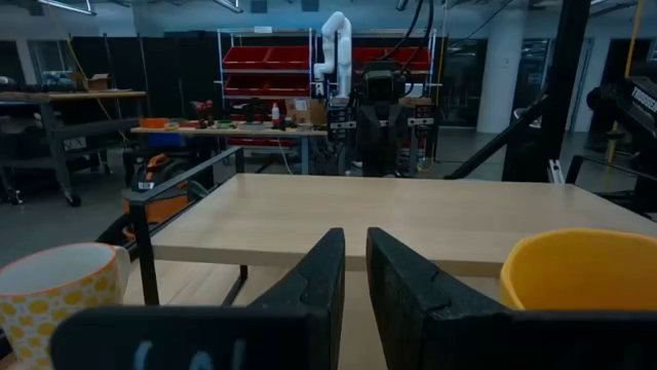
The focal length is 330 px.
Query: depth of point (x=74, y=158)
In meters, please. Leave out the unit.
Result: 3.6
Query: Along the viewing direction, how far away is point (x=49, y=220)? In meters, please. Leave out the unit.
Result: 2.9
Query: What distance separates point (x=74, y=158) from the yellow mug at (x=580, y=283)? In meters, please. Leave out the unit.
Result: 4.6
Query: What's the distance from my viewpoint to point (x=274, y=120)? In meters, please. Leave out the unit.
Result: 3.3
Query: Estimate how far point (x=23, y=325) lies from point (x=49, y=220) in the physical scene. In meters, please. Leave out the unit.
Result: 3.5
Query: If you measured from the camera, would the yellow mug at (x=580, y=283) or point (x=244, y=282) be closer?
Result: yellow mug at (x=580, y=283)
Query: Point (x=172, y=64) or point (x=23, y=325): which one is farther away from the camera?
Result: point (x=172, y=64)
